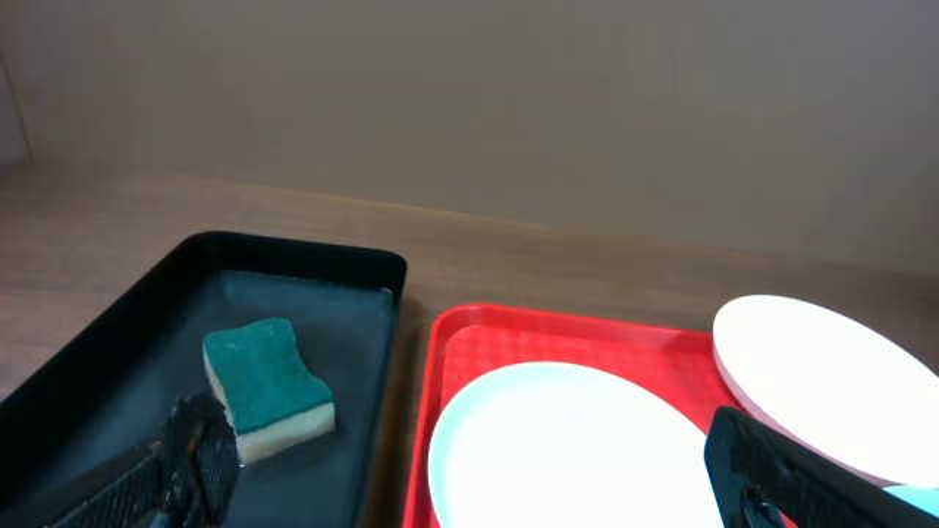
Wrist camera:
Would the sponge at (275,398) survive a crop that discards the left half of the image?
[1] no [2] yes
1
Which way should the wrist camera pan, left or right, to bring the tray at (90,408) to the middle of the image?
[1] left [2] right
1
